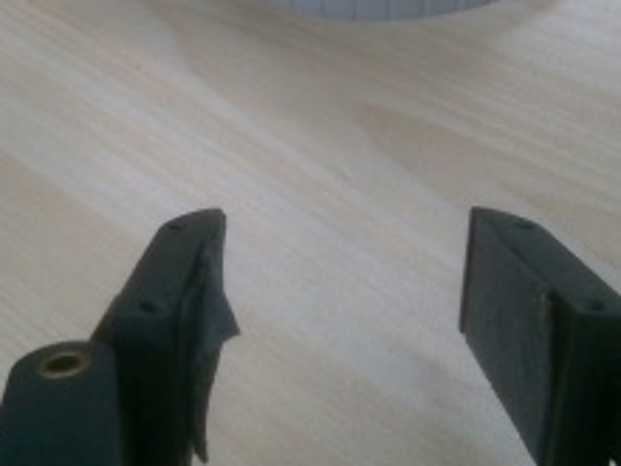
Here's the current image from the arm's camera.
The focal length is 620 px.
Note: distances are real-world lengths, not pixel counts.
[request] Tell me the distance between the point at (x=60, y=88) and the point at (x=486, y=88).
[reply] ~137 mm
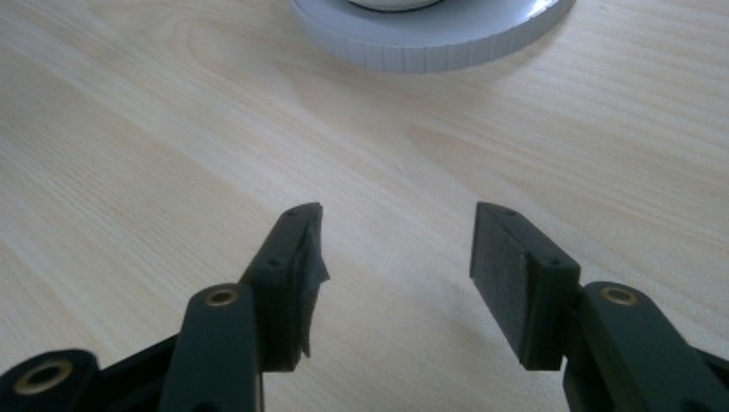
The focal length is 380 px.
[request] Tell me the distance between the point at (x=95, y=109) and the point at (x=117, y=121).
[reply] ~20 mm
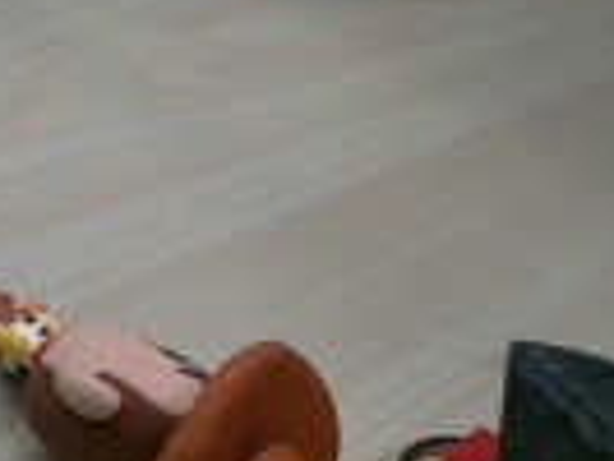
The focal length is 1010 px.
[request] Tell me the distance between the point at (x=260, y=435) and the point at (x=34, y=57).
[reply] ~154 mm
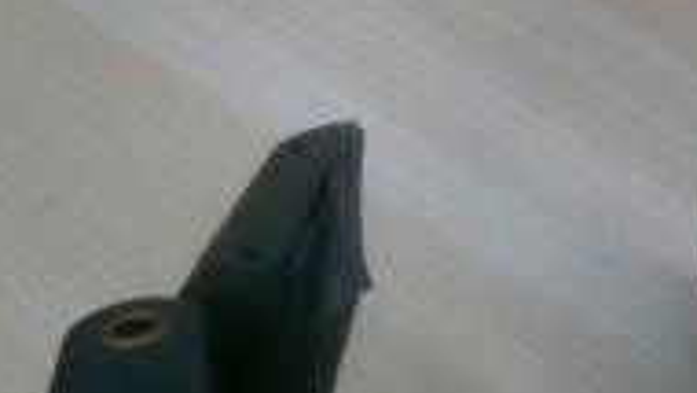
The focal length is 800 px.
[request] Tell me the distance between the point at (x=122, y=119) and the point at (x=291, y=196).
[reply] ~99 mm
